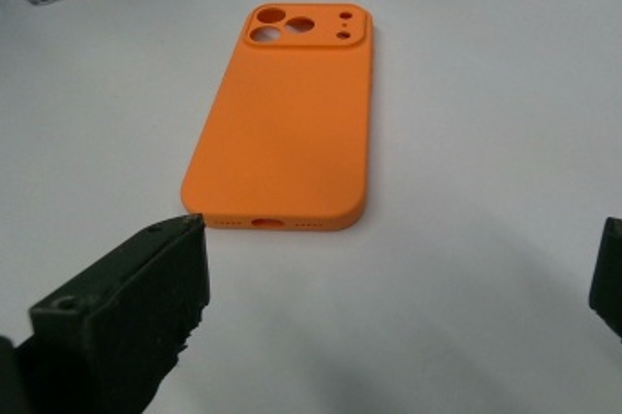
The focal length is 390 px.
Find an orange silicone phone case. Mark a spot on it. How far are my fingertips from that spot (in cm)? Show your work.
Where the fingertips would meet: pixel (390, 220), depth ≈ 11.2 cm
Orange silicone phone case: pixel (275, 176), depth ≈ 16.0 cm
Forward = object depth − fingertip depth = 16.0 − 11.2 = 4.8 cm
Right of the fingertips ≈ -4.3 cm
Down from the fingertips ≈ -1.5 cm
Distance = √(forward² + right² + down²) = √(4.8² + (-4.3)² + (-1.5)²) = 6.6 cm
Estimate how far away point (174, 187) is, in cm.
17.2
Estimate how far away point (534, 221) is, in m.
0.16
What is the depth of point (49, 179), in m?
0.18
